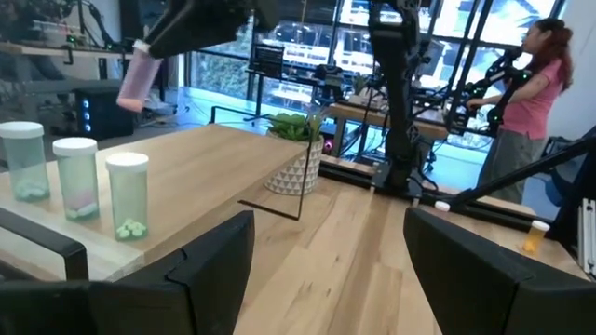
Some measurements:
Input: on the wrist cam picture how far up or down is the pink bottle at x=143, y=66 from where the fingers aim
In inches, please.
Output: 2.0 inches up
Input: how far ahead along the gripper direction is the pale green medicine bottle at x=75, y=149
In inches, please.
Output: 4.4 inches
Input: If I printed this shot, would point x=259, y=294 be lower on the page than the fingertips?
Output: yes
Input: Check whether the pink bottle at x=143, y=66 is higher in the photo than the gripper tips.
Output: yes
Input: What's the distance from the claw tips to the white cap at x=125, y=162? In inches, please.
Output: 6.5 inches
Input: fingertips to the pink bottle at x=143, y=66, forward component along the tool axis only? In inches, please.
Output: 7.6 inches
